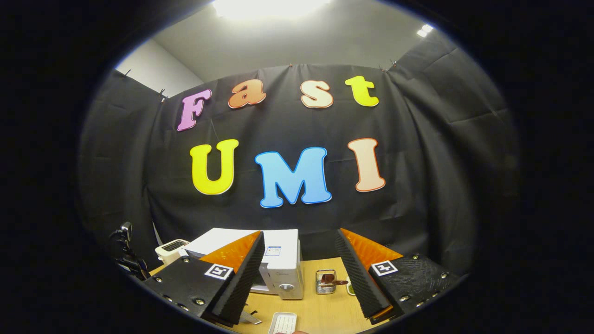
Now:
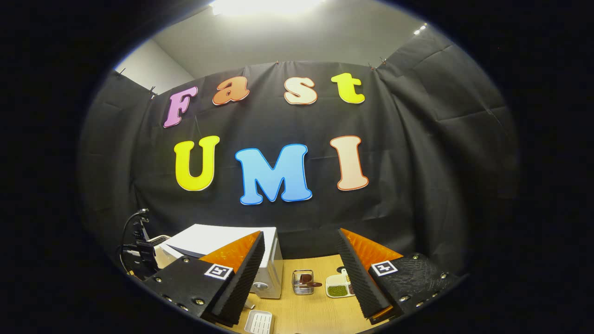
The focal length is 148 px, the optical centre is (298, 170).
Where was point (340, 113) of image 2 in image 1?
[356, 116]
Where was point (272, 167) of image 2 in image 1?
[292, 170]
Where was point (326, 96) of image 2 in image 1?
[341, 99]
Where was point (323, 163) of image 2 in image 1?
[341, 165]
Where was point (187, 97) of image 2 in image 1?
[201, 100]
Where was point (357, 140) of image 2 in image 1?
[373, 142]
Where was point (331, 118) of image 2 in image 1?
[347, 121]
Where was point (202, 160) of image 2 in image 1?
[221, 164]
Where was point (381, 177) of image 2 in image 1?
[396, 178]
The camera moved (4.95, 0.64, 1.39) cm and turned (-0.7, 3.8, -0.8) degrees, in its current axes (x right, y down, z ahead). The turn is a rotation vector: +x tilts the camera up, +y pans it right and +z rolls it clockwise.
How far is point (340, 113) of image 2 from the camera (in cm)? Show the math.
Same point in image 1: (356, 116)
Lens distortion: too large to triangulate
Estimated depth ≈ 71.6 cm
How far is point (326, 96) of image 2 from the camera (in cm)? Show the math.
Same point in image 1: (341, 99)
Lens distortion: too large to triangulate
Estimated depth ≈ 71.6 cm
